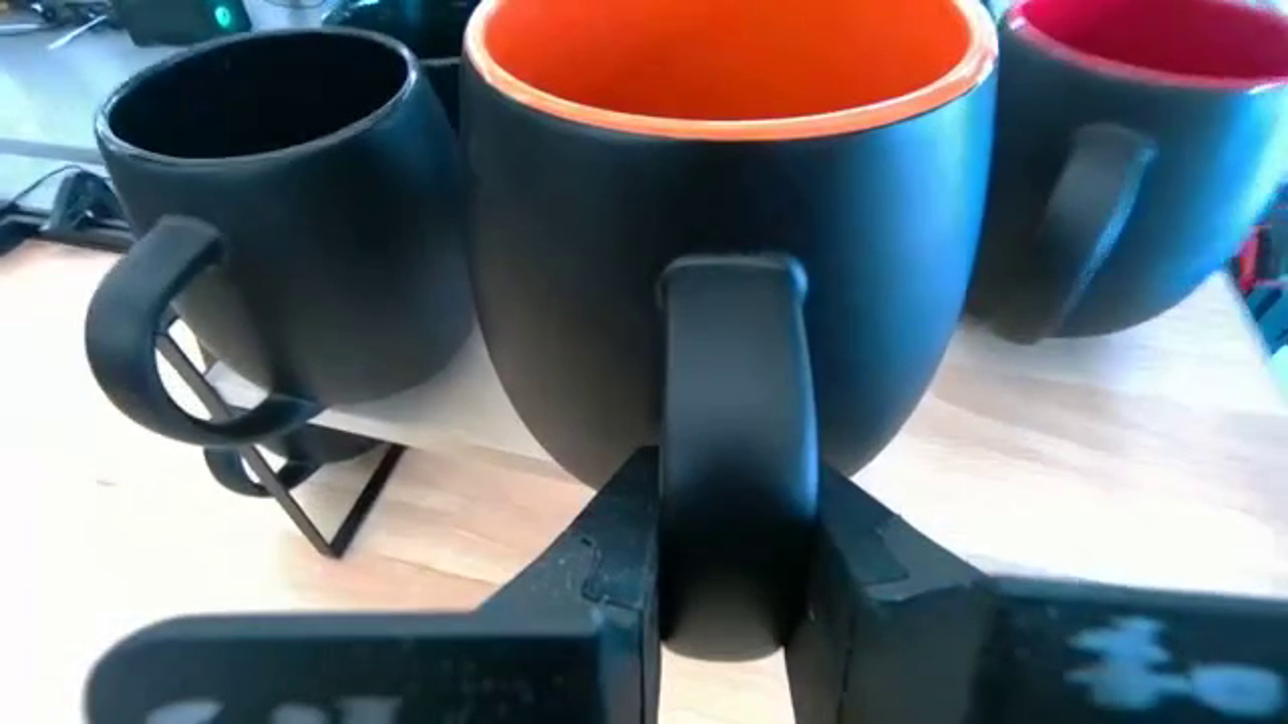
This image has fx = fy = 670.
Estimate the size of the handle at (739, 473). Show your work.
Actual span ≈ 5.3 cm
Edges: (739, 256), (739, 658)
Span in pixels = 658 - 256 = 402 px
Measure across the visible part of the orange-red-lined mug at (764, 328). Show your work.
Actual span ≈ 8.7 cm
Edges: (484, 328), (952, 328)
Span in pixels = 952 - 484 = 468 px
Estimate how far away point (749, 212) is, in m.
0.09
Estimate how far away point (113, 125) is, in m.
0.19
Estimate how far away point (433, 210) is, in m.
0.20
